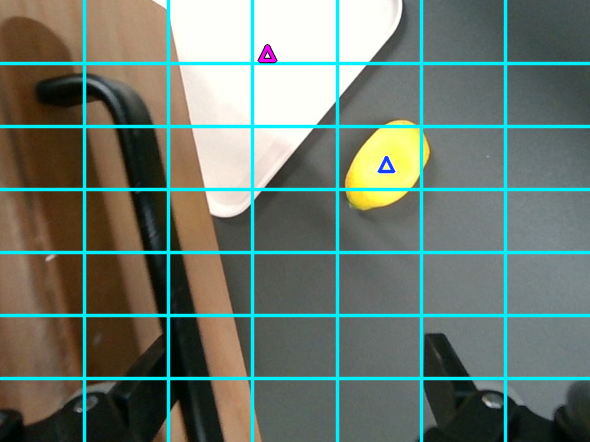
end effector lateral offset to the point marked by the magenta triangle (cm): 5 left
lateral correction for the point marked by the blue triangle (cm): 6 right
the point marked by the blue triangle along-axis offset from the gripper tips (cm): 19
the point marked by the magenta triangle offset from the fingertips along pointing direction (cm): 25
